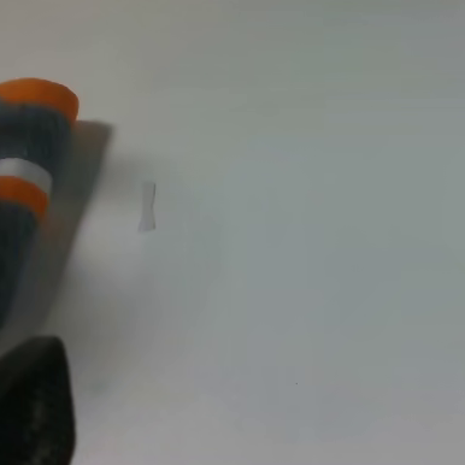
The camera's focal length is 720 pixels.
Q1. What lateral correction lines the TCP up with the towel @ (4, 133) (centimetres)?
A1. Left 20.2 cm

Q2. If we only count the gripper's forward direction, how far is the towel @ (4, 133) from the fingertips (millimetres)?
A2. Approx. 340 mm

